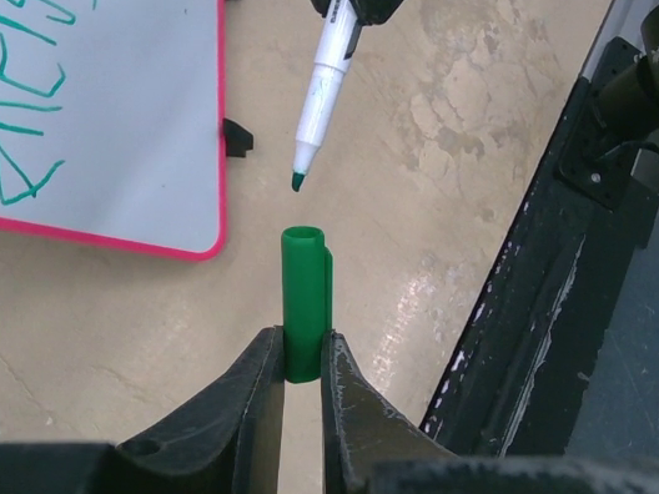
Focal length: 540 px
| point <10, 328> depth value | 341 mm |
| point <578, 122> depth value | 517 mm |
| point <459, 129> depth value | 489 mm |
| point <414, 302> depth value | 425 mm |
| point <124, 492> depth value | 40 mm |
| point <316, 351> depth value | 141 mm |
